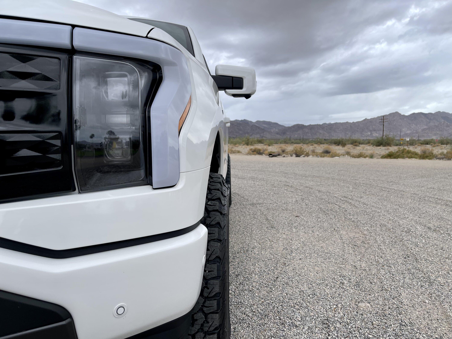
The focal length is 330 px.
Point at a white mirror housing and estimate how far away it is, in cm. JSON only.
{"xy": [240, 74], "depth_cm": 224.8}
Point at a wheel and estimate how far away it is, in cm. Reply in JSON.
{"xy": [229, 179], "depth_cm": 431.8}
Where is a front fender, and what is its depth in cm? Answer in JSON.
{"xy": [201, 123], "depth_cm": 153.7}
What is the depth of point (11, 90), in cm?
120.3
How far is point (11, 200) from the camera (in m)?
1.186
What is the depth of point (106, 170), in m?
1.326
